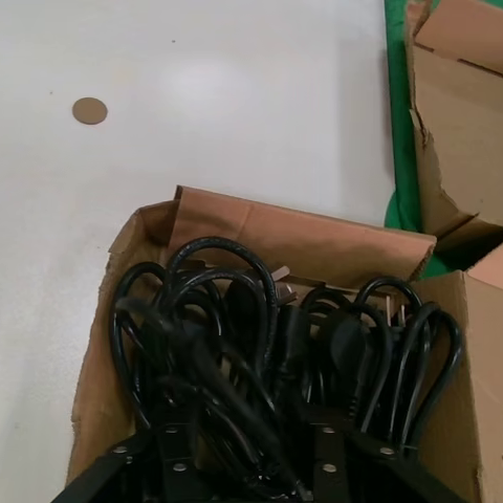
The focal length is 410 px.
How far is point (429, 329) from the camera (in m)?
0.25
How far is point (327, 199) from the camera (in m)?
0.33
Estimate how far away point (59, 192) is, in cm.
28.8
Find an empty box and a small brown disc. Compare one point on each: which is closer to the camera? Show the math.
Empty box: at (479, 127), depth: about 39.8 cm
Small brown disc: at (88, 110), depth: about 31.8 cm
Depths: 31.8 < 39.8
Answer: small brown disc
